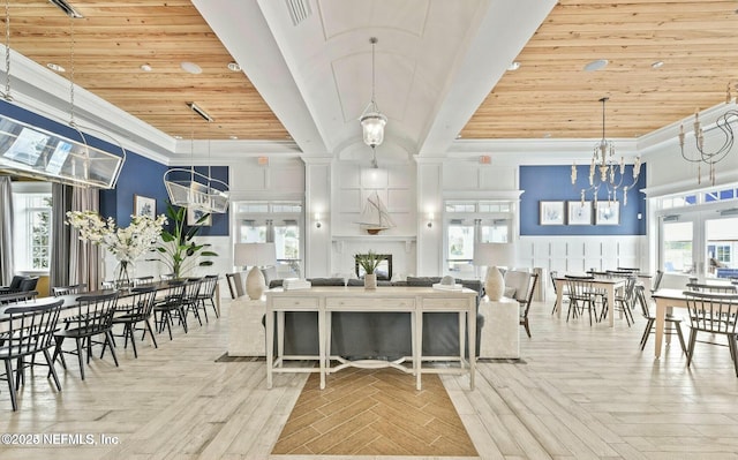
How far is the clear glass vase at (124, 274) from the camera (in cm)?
464.8
